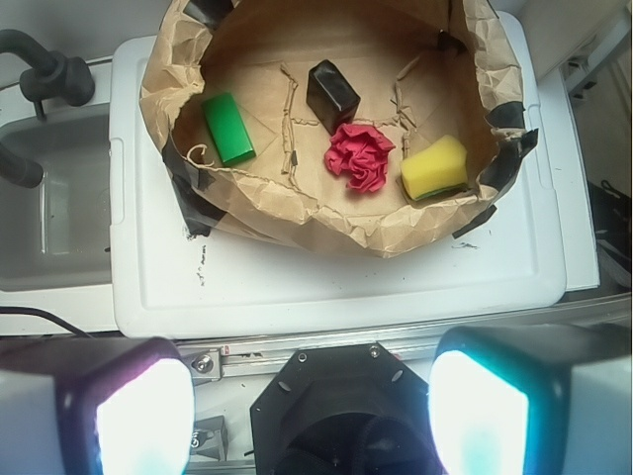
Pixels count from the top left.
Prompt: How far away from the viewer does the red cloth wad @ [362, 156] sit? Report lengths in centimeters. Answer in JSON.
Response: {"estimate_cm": 28.0}

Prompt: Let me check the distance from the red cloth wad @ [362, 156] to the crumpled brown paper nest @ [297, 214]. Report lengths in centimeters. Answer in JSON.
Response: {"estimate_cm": 11.9}

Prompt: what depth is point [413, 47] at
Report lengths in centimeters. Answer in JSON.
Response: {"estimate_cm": 29.7}

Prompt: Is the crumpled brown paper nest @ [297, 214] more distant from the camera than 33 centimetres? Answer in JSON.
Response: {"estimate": false}

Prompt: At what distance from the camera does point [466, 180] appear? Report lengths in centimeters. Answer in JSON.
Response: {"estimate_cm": 26.7}

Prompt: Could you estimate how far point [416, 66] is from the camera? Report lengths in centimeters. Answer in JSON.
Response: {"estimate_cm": 29.8}

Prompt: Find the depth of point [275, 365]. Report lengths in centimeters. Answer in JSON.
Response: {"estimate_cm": 29.8}

